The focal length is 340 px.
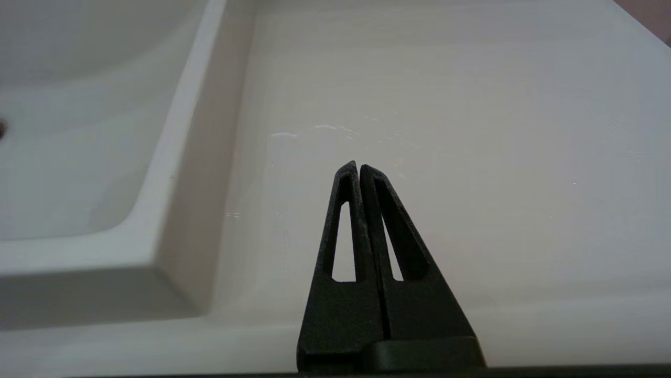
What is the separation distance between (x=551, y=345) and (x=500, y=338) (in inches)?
0.95

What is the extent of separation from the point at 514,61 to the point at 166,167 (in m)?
0.304

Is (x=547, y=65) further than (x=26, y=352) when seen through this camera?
Yes

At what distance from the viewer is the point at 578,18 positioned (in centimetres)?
34.6

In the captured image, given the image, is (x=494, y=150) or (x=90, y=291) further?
(x=494, y=150)

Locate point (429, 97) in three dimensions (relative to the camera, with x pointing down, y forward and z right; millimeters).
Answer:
(-78, 282, 78)

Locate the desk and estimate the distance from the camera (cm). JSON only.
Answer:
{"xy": [472, 130], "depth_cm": 25.8}

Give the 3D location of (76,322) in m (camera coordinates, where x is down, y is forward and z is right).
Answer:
(0.069, 0.175, -0.136)

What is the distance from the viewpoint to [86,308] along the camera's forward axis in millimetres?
164

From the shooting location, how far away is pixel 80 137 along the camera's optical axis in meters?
0.302

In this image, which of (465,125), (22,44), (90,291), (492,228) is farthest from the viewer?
(22,44)

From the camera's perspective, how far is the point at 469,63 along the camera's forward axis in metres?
0.309

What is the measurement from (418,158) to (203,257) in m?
0.157

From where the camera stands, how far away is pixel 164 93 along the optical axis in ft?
1.090

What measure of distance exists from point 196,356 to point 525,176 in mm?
228

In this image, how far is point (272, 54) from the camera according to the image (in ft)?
1.081

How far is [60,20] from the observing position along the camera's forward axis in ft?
1.159

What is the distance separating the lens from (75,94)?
34.1 centimetres
